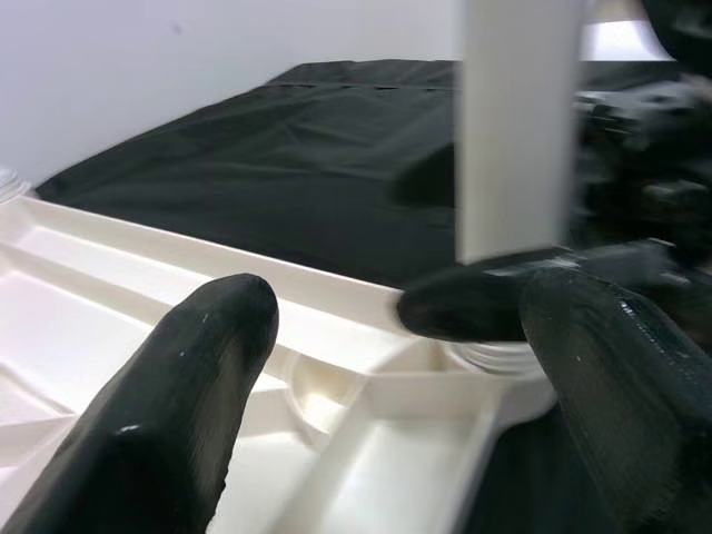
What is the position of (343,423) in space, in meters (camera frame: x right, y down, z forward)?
(-0.008, 0.066, 0.186)

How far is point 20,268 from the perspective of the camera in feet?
1.20

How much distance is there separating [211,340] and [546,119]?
11.6cm

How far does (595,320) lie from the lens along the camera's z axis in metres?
0.07

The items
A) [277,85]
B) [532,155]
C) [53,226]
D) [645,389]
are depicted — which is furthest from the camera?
[277,85]

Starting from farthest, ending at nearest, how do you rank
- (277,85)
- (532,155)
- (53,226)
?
(277,85), (53,226), (532,155)

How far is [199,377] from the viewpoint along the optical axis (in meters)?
0.06

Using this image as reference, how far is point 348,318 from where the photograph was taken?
0.768ft

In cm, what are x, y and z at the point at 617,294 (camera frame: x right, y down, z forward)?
(4.2, 0.5, 7.4)

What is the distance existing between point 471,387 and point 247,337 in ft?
0.40

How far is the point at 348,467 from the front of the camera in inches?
7.05

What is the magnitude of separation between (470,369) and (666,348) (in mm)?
118

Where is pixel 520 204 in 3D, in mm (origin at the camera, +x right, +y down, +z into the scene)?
(50, -19, 144)

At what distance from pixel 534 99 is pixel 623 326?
0.09 metres

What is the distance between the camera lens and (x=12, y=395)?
0.843 feet

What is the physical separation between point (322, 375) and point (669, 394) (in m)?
0.17

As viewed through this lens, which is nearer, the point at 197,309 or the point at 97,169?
the point at 197,309

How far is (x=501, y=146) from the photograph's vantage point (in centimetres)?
14.0

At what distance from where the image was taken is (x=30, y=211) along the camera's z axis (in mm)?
414

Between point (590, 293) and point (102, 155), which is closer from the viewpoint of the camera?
point (590, 293)

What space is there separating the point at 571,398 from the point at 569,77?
9.7cm

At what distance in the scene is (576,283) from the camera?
81 millimetres

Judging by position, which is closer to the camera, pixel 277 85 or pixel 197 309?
pixel 197 309
